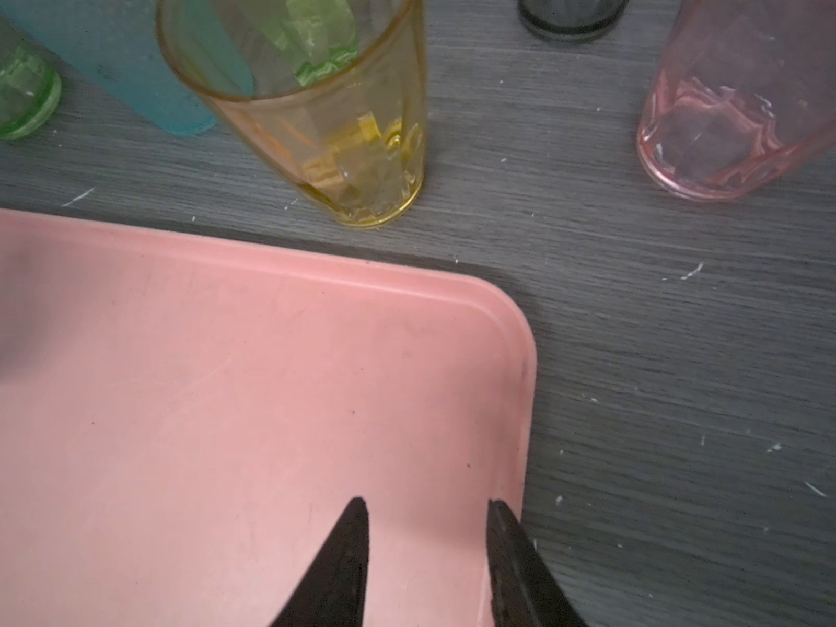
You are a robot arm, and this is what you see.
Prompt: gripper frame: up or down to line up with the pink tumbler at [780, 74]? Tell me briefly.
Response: It's up in the gripper's frame.

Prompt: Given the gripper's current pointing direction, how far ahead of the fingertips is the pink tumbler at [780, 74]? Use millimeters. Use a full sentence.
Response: The remaining forward travel before the fingers are even with the pink tumbler at [780, 74] is 57 mm.

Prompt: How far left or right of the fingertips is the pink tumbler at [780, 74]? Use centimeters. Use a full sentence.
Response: I need to move sideways to line up with the pink tumbler at [780, 74], and the move is 10.2 cm right.

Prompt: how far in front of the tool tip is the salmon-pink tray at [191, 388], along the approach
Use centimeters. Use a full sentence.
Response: In the gripper's forward direction, the gap from the tips to the salmon-pink tray at [191, 388] measures 7.8 cm.

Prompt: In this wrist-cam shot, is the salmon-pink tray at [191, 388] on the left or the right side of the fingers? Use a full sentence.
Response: To reach the salmon-pink tray at [191, 388], the hand has to go left.

